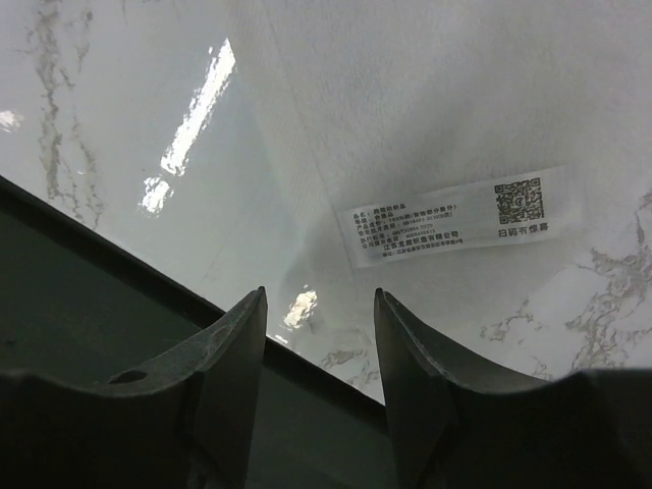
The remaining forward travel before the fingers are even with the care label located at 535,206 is 3.3 centimeters.
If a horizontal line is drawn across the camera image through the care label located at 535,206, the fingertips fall below it.
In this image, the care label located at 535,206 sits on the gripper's right.
